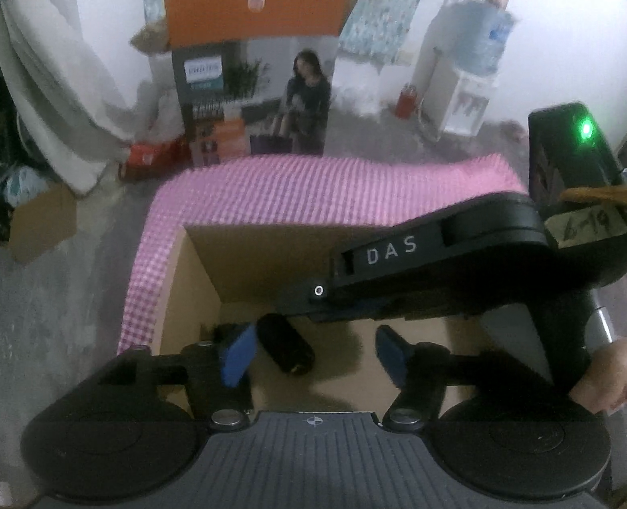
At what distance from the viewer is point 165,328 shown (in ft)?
0.497

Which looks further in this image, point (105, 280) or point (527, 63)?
point (527, 63)

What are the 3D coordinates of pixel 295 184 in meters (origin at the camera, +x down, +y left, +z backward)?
(-0.088, 0.023, -0.371)

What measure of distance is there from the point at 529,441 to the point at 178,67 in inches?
33.89

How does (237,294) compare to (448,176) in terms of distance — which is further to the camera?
(448,176)

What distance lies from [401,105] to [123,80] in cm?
126.1

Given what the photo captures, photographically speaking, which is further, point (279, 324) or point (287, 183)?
point (287, 183)

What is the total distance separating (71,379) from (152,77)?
128.1 cm

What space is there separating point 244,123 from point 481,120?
1232mm

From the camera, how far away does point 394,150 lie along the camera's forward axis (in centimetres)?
120.4

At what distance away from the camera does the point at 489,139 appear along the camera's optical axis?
140.6 centimetres

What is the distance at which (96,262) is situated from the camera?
795mm

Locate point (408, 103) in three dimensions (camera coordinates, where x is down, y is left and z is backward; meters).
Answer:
(-0.750, -0.470, -1.306)

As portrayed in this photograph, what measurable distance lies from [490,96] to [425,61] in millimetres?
372

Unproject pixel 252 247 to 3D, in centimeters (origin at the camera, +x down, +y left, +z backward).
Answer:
(-0.5, 4.4, -21.6)

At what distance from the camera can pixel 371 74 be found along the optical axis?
130.1 cm

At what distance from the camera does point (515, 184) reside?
0.418 meters

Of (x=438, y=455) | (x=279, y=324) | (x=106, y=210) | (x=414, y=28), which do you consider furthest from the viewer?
(x=414, y=28)

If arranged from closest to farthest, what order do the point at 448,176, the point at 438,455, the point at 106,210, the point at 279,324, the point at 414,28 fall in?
the point at 438,455
the point at 279,324
the point at 448,176
the point at 106,210
the point at 414,28

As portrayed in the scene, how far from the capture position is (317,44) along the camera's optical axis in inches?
25.35

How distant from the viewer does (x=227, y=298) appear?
10.47 inches

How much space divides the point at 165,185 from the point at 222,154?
22.69 inches

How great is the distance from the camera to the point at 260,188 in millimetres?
362
